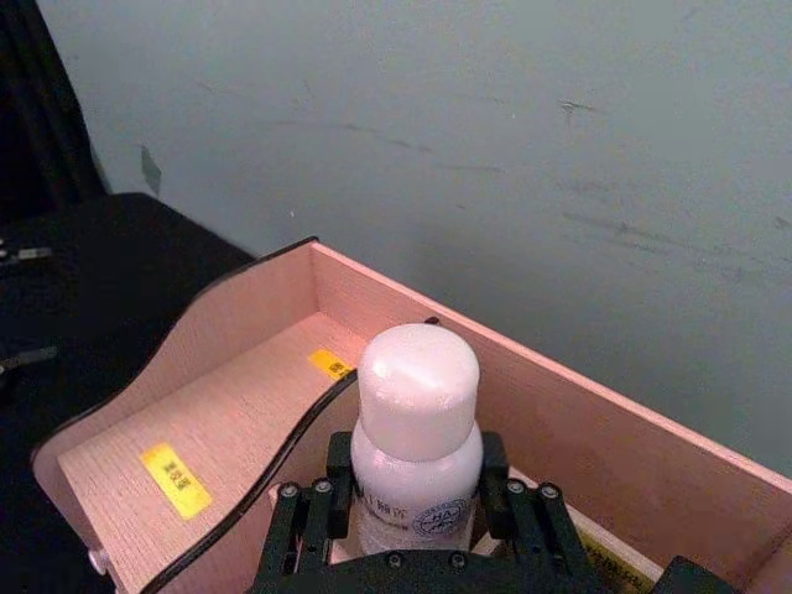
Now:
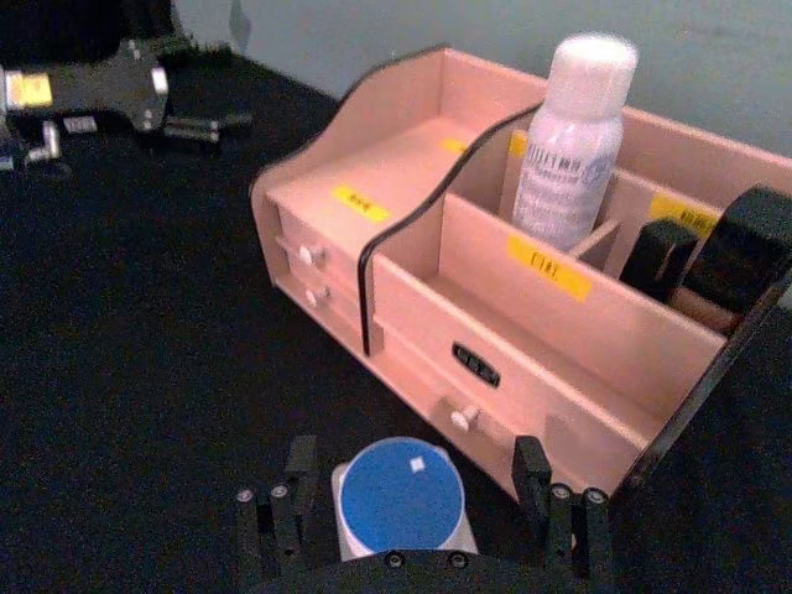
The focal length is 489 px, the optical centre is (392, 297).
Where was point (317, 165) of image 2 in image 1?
[140, 407]
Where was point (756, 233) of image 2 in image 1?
out of view
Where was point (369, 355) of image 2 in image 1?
out of view
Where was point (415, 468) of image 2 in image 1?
out of view
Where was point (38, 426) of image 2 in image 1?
out of view
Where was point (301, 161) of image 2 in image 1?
[112, 410]
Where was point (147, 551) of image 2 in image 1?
out of view
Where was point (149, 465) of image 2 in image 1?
out of view
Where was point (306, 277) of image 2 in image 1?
hidden
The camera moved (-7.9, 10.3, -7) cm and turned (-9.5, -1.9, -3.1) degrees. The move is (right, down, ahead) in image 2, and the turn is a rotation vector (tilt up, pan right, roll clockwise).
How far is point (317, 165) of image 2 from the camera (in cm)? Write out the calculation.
Same point in image 1: (140, 407)
Lens distortion: small
Without the rotation = (140, 407) rotated by (9.5, 1.9, 3.1) degrees = (162, 310)
Parallax in x = 162 - 317 = -155 px
Pixels from centre = 162 - 392 = -230 px
Depth = (focal length * move right - pixels from centre * move ahead) / parallax = (489 * (-7.9) - (-230) * (-7)) / (-155) = (-3863.1 - 1610) / (-155) = -5473.1 / (-155) = 35.3 cm
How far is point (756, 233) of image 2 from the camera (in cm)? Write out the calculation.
Same point in image 1: out of view, so can't triangulate
Estimated depth ≈ 18.9 cm
